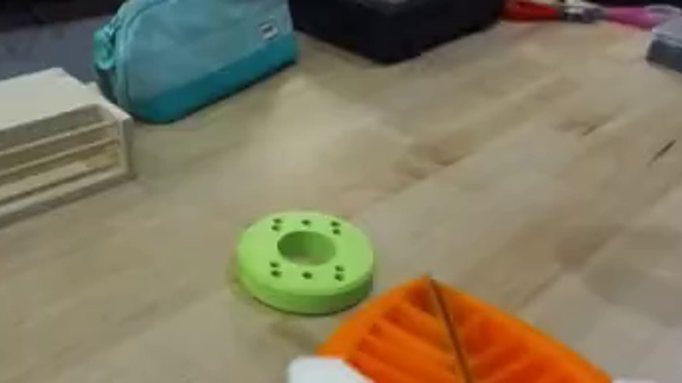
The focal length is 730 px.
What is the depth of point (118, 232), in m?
0.502
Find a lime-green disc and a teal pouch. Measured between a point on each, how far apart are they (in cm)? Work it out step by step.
Lime-green disc: at (304, 254), depth ≈ 47.9 cm
Teal pouch: at (196, 38), depth ≈ 63.9 cm
Gap in the image plane ≈ 21.2 cm
Depth gap = 63.9 − 47.9 = 16.0 cm
Straight-line distance = √(gap in the image plane² + depth gap²) = √(21.2² + 16.0²) = 26.6 cm
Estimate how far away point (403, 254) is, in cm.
49.4
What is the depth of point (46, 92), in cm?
54.7
